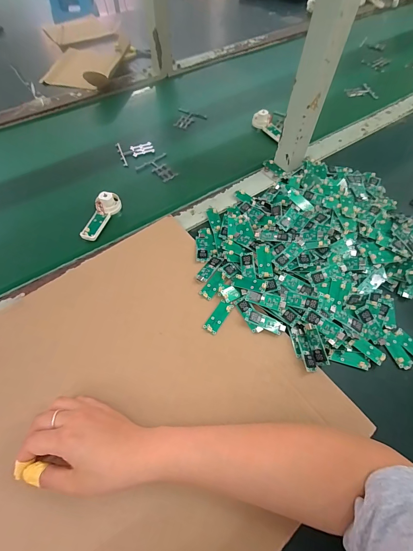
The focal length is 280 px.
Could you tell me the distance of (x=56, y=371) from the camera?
1.122 feet

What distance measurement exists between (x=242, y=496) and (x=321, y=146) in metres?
0.596

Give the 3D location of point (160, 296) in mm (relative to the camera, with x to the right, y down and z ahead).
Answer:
(-62, 29, 387)

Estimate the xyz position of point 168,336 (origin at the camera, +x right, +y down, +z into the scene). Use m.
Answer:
(-0.049, 0.078, 0.361)

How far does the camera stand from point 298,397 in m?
0.330

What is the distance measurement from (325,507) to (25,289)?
411 millimetres

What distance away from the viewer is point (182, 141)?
57.9 centimetres

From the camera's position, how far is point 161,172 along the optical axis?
528 millimetres

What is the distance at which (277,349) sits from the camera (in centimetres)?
35.6

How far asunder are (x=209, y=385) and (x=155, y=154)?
440mm

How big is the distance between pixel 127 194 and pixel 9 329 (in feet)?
0.911

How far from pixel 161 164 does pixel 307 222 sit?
29.3 centimetres

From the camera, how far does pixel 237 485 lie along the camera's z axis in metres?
0.250

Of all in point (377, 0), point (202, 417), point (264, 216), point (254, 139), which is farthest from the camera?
point (377, 0)

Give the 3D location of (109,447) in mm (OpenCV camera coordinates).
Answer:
(-87, 154, 255)

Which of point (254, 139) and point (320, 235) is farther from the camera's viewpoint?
point (254, 139)

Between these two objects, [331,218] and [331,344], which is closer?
[331,344]

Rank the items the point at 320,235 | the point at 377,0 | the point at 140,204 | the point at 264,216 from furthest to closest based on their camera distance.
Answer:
1. the point at 377,0
2. the point at 140,204
3. the point at 264,216
4. the point at 320,235

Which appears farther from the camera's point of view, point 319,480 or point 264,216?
point 264,216

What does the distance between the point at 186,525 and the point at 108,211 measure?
414 mm

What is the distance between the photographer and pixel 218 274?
0.402m

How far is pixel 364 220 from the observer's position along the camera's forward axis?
429mm

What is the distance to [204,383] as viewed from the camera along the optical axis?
0.334 meters
